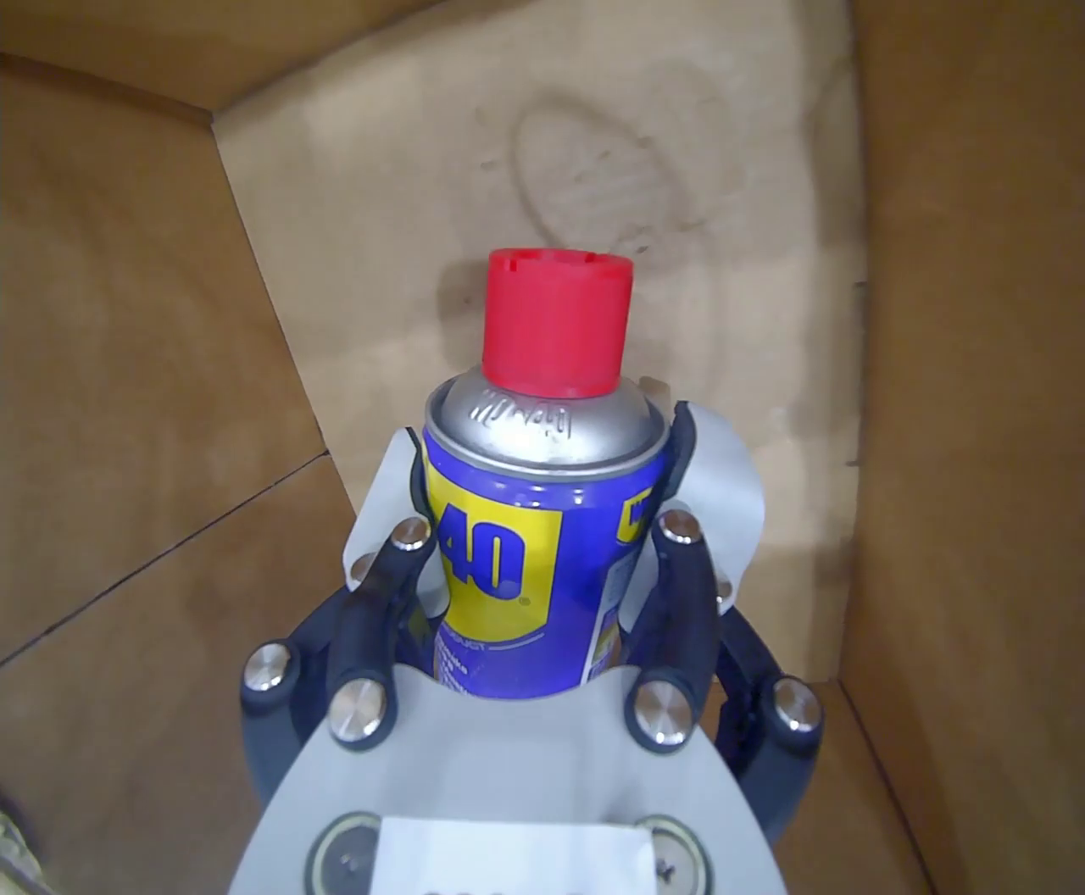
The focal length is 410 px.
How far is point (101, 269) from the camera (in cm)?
10.9
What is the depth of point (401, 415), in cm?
17.2
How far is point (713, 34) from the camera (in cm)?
10.6
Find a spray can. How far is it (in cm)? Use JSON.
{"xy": [544, 448], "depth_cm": 8.5}
